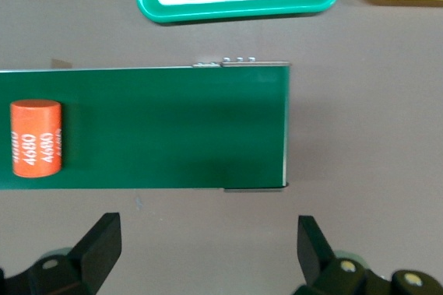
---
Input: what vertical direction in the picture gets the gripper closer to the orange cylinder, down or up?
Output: up
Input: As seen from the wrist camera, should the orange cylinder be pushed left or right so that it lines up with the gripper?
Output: right
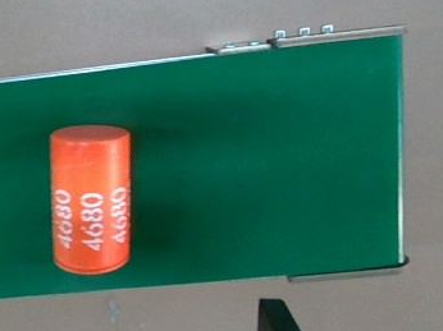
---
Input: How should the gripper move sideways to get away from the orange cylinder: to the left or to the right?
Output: right
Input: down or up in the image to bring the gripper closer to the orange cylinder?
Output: up
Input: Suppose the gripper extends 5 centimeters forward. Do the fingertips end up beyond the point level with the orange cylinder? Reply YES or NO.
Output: NO.
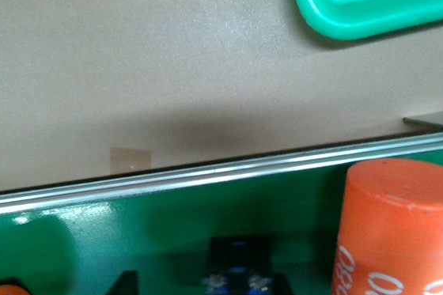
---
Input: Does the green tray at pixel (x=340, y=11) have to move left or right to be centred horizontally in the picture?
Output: left
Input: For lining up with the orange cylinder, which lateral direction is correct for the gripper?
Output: right
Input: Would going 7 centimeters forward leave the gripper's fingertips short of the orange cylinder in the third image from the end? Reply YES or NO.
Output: YES.
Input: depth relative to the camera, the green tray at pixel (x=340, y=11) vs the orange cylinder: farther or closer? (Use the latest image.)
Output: farther
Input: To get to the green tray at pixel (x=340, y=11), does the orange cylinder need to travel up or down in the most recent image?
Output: up
